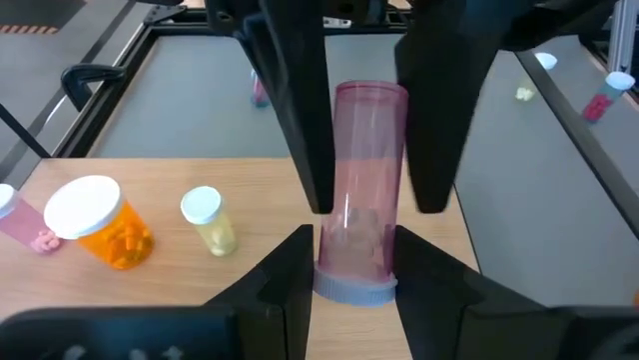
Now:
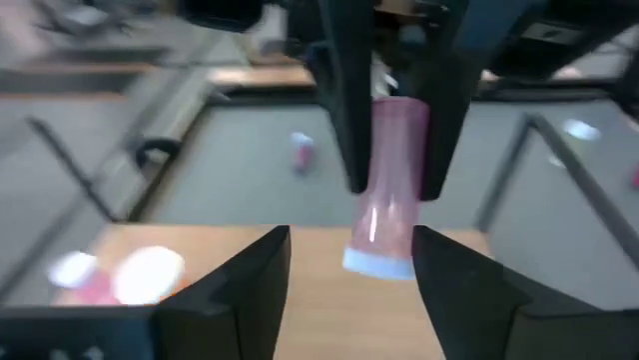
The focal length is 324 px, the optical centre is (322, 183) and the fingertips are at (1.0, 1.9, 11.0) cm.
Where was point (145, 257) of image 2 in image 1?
[78, 188]
